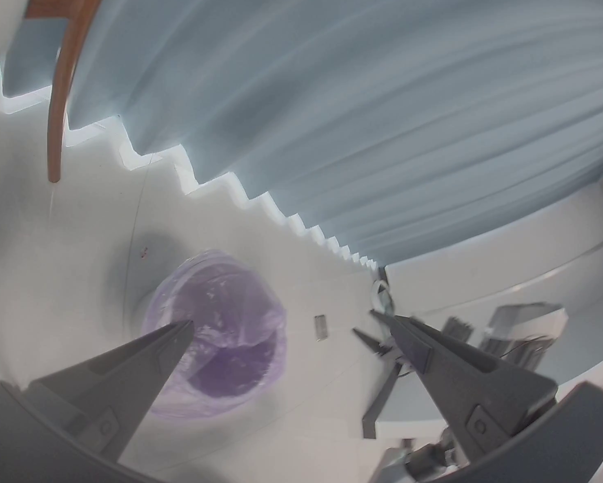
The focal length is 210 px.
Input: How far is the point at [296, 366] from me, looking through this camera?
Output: 774 millimetres.
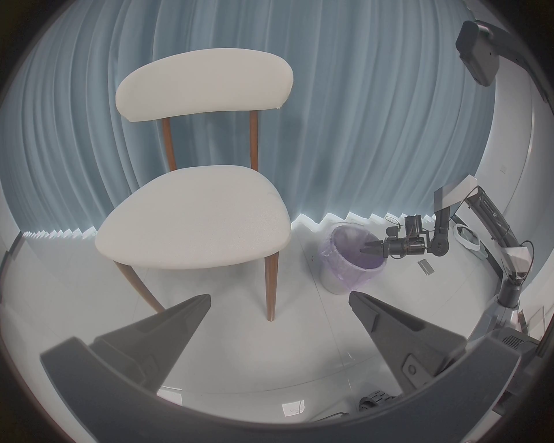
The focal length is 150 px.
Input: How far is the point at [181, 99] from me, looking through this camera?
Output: 302 millimetres.
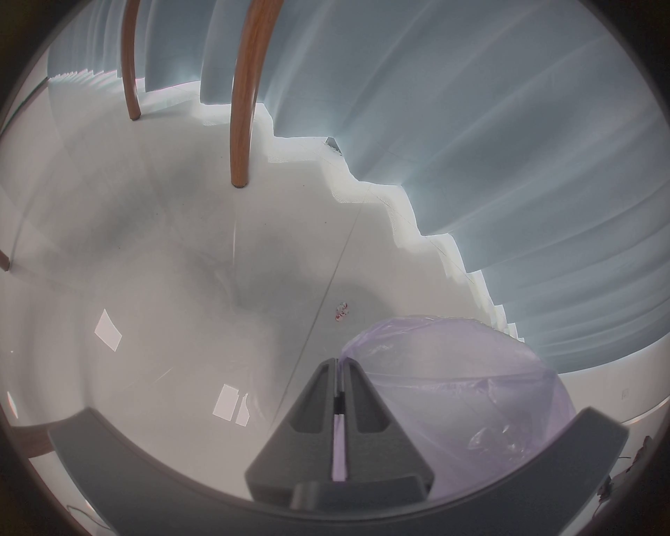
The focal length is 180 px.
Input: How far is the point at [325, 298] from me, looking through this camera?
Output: 268 millimetres.
